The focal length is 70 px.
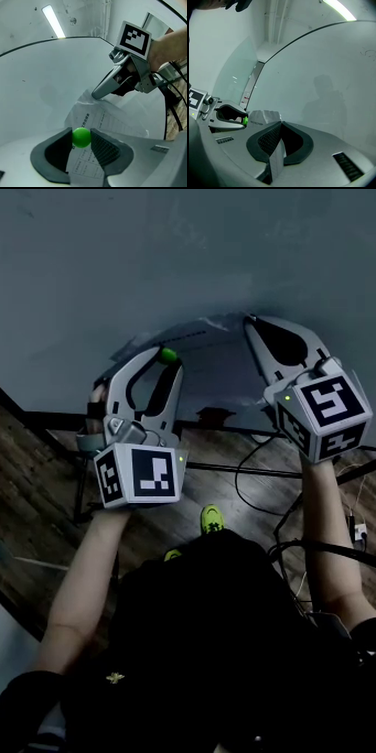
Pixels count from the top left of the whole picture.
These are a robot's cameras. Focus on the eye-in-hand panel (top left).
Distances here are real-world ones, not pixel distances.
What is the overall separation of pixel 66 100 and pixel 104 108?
114 millimetres

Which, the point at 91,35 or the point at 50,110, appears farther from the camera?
the point at 91,35

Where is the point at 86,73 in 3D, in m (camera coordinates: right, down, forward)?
(-0.027, -0.078, 0.271)

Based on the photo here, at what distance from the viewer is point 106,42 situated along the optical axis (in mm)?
600

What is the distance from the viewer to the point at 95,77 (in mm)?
280

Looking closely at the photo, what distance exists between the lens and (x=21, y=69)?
0.168m

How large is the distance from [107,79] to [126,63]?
0.174ft

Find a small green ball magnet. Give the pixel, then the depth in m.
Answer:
(81, 137), 0.097 m

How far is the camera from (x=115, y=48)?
0.161m

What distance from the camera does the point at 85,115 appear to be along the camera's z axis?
0.602 feet

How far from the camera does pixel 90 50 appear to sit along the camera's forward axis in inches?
15.47

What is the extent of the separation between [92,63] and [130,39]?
0.763 feet

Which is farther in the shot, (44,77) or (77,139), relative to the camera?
(44,77)

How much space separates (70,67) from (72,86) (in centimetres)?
9.3

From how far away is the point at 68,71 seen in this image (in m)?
0.241

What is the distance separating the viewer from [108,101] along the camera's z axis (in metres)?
0.239

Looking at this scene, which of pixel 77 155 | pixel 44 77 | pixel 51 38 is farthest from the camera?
pixel 51 38

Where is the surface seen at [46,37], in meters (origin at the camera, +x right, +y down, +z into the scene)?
(-1.311, -1.658, 1.470)
